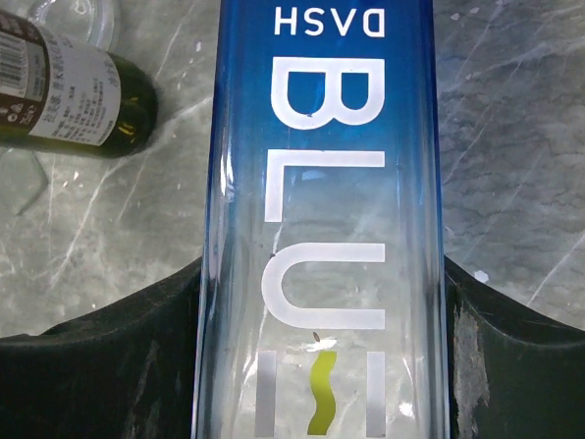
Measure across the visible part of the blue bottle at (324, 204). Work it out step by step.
Physical span ~ 5.7 cm
Edges: (208, 204), (439, 204)
Span in pixels = 439 - 208 = 231 px
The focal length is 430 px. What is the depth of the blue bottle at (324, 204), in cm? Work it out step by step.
Distance from the camera = focal length * physical span / span in pixels = 430 * 5.7 / 231 = 10.6 cm
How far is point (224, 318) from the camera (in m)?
0.098
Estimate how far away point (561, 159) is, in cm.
22.0
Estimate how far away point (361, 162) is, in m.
0.106
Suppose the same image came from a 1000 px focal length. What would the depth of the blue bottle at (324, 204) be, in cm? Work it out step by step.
Distance from the camera = focal length * physical span / span in pixels = 1000 * 5.7 / 231 = 24.7 cm
